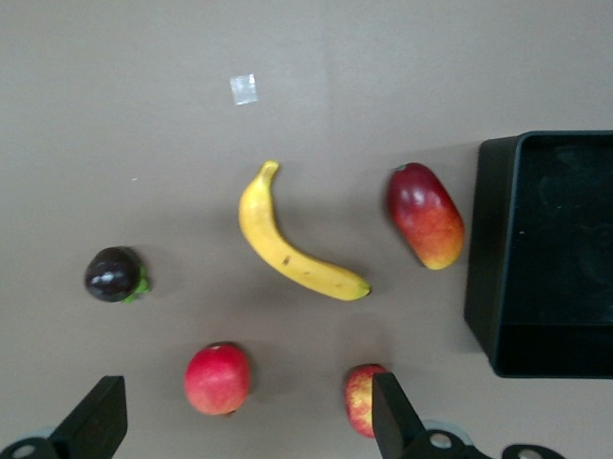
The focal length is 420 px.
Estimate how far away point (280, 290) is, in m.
0.51
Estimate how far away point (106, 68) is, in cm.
45.7
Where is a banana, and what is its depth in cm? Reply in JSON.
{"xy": [319, 275], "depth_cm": 46.0}
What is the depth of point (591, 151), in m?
0.46
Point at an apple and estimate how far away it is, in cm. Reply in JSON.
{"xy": [218, 372], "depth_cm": 46.8}
